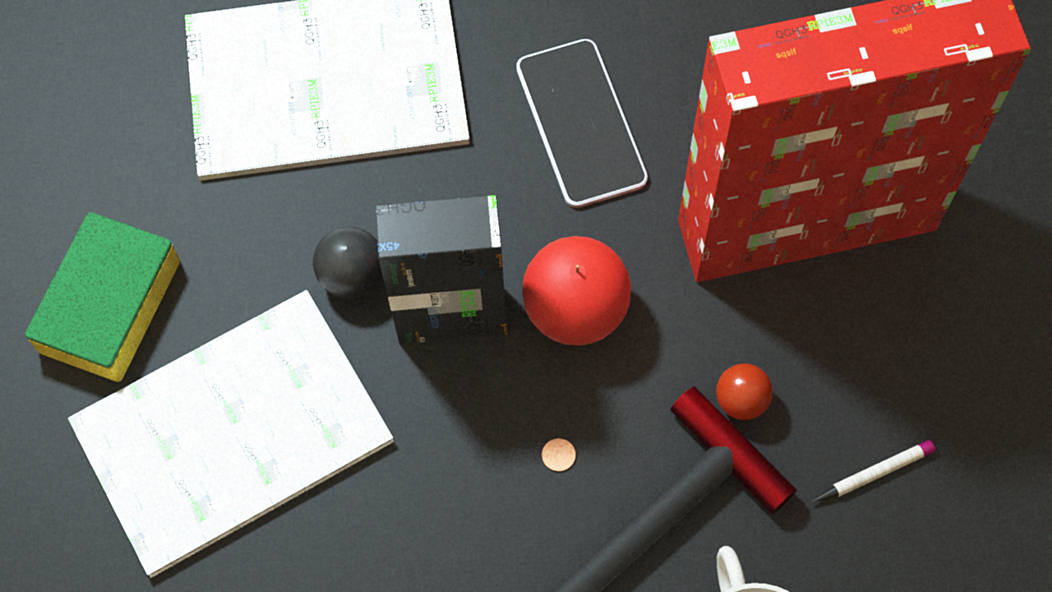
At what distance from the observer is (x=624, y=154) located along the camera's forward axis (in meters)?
1.364

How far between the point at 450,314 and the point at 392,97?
0.731 feet

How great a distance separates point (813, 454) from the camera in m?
1.275

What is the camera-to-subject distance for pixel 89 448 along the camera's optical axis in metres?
1.273

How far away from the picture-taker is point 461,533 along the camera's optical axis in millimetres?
1255

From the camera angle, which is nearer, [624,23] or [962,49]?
[962,49]

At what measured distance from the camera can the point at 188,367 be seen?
1.296 metres

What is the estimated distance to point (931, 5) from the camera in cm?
109.0

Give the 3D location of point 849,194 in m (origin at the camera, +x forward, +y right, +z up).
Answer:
(1.233, 0.240, 0.075)

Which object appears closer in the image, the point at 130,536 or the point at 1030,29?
the point at 130,536

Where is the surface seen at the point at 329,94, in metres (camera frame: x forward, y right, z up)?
(1.387, -0.163, 0.168)

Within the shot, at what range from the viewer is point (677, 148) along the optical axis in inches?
54.12

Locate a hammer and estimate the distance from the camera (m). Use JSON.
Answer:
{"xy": [685, 492], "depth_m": 1.238}

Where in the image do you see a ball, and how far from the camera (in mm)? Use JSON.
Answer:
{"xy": [348, 262], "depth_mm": 1281}

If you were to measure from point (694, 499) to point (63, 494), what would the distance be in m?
0.480

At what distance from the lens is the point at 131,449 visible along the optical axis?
1272 mm

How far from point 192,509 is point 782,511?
1.461 ft

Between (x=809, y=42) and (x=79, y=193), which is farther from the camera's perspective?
(x=79, y=193)

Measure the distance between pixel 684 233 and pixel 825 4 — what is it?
0.254 meters
